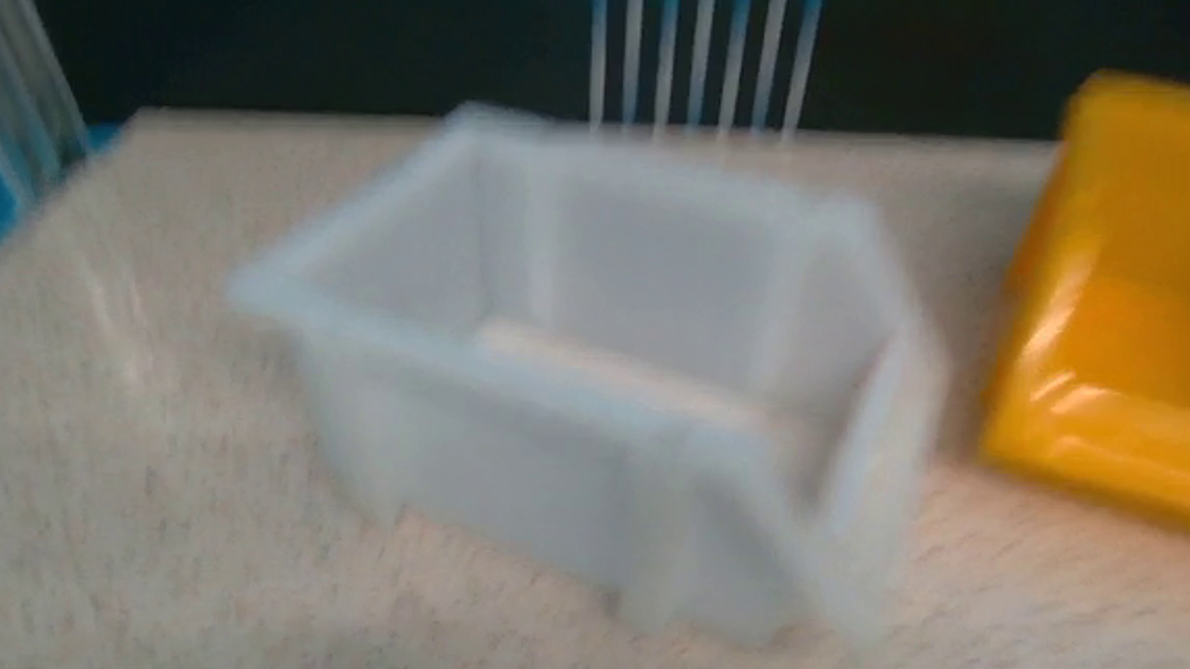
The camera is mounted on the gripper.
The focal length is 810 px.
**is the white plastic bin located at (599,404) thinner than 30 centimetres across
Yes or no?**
yes

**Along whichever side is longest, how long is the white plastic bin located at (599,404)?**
around 20.0 centimetres

